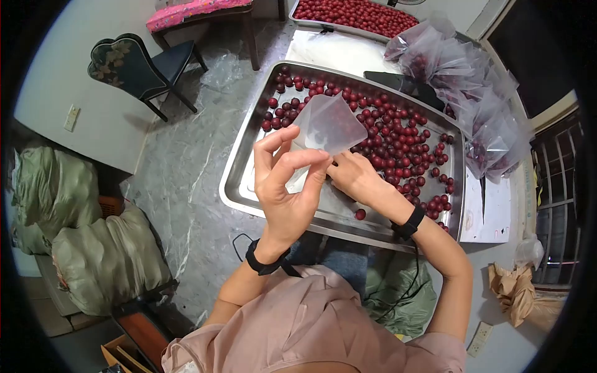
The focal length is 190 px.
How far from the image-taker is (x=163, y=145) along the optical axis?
130.1 centimetres

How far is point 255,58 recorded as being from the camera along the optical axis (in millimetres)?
1434

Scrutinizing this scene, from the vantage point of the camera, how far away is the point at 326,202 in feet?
1.332

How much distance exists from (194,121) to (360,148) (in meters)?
1.480

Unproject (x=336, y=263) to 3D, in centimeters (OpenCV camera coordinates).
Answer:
(11.3, 23.1, 51.8)

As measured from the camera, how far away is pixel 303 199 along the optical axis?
20.5cm

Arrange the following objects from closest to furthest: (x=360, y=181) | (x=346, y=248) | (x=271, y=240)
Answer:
(x=271, y=240) < (x=360, y=181) < (x=346, y=248)

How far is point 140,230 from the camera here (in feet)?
2.990

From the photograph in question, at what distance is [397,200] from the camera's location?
281 mm

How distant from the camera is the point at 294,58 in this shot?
45.2 cm

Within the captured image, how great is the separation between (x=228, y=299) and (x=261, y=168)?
25.8 centimetres

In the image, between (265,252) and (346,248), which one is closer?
(265,252)

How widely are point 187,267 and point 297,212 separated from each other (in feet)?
4.483

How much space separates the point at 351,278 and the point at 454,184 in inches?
15.74

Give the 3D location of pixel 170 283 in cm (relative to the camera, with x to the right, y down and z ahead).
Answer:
(-97.9, 76.6, 108.7)

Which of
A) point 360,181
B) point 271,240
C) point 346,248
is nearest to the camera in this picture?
point 271,240

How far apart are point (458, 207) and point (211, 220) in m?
1.365

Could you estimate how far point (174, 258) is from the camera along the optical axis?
114.2 cm

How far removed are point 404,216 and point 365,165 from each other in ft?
0.364

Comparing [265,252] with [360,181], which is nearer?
[265,252]

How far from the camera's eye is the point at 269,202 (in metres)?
0.190

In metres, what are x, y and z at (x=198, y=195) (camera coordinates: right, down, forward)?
(-0.723, 0.080, 1.268)
